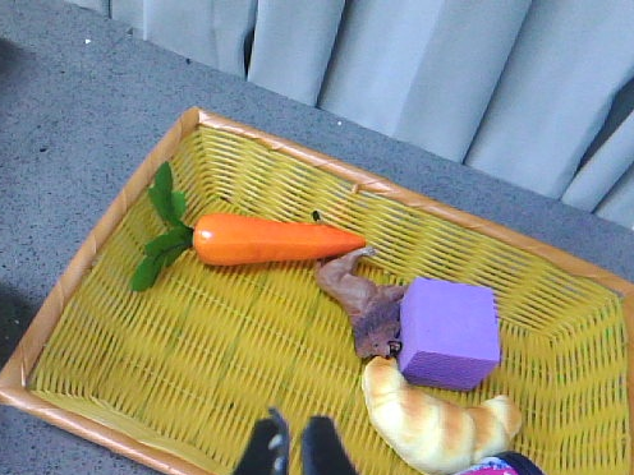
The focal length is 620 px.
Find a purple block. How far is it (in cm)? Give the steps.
Location: (449, 328)
Opposite edges: (442, 387), (456, 283)
Size in pixels = √((456 - 442)² + (387 - 283)²) = 105 px
Actual size ≈ 7.8 cm
Depth = focal length · actual size / size in pixels = 620 · 7.8 / 105 = 46.1 cm
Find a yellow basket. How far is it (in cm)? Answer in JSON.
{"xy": [165, 373], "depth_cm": 44.1}
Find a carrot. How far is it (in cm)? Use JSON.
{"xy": [225, 239], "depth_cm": 47.3}
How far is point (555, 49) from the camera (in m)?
0.553
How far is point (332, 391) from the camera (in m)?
0.461
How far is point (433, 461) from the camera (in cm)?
41.2
